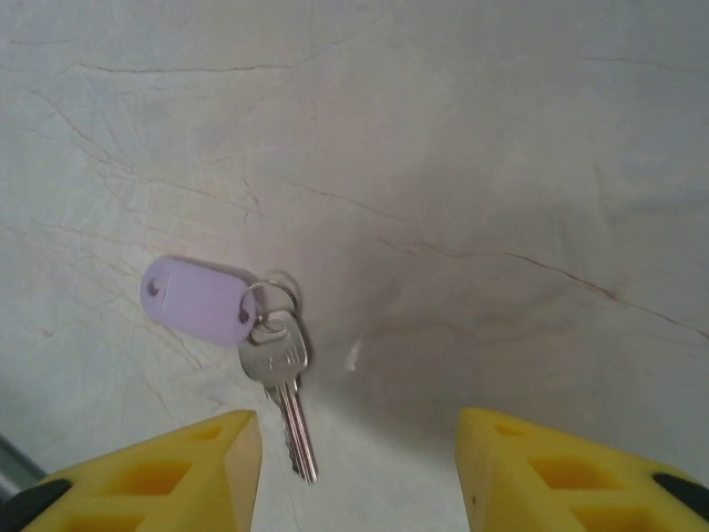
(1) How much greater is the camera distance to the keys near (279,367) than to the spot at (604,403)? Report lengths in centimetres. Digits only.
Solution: 3.1
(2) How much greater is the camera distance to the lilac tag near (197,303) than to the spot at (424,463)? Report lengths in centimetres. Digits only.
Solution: 2.4
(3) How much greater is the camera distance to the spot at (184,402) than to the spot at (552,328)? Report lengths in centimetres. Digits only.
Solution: 4.2
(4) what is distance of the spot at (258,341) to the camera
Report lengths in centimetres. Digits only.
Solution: 13.5
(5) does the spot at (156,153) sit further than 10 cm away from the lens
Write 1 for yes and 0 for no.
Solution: 1
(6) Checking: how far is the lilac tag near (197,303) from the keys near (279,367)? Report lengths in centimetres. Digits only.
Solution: 3.5
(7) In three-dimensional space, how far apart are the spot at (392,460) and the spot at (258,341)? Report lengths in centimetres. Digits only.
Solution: 5.3
